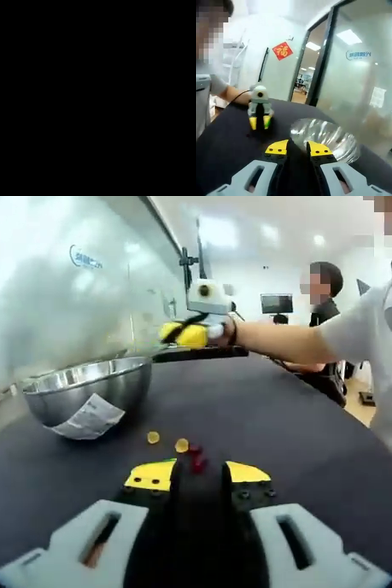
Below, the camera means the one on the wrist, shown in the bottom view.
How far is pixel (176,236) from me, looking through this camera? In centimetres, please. Pixel (176,236) sits about 191 centimetres away.
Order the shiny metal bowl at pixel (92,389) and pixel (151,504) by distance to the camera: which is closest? Pixel (151,504) is in front.
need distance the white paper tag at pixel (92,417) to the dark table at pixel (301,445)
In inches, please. Estimated: 9 inches.
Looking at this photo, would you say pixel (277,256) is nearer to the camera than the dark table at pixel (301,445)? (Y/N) N
